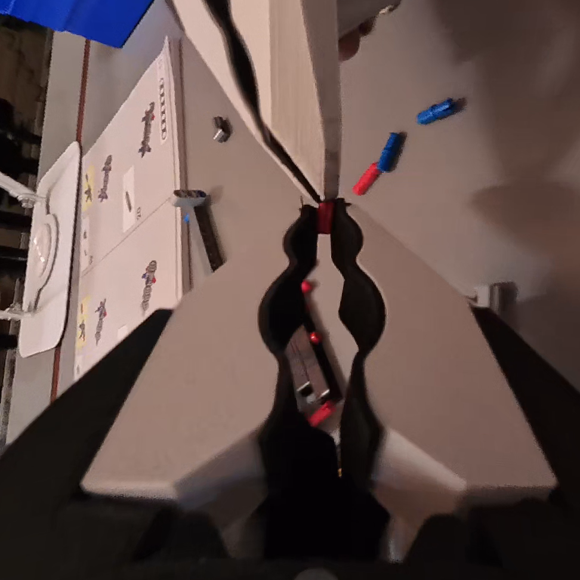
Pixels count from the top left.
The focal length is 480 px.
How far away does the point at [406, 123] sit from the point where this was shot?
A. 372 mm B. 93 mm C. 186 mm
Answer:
C
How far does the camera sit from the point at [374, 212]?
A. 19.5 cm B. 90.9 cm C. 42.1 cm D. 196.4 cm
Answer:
A
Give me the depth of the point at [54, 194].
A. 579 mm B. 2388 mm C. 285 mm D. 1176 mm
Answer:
A
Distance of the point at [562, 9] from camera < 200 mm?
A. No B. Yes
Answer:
B
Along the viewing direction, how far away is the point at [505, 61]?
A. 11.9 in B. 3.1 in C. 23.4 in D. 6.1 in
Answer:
D
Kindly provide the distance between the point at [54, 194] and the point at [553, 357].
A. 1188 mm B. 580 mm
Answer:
B
